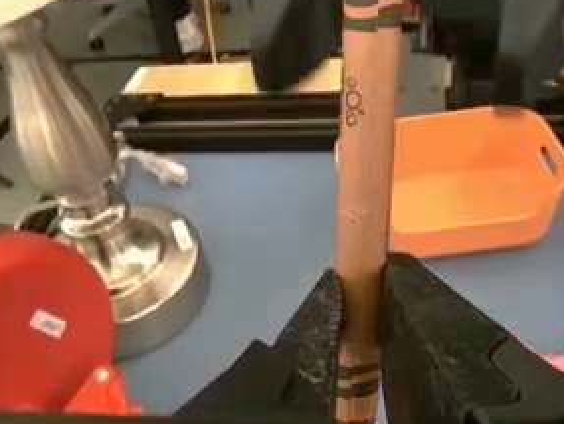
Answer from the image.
| the surface at (179, 185) depth (metres) | 0.571 |
| real distance the surface at (293, 266) to the surface at (495, 361) (metres) | 0.409 |
| distance between the surface at (198, 373) and the surface at (42, 377) (metres) | 0.105 |
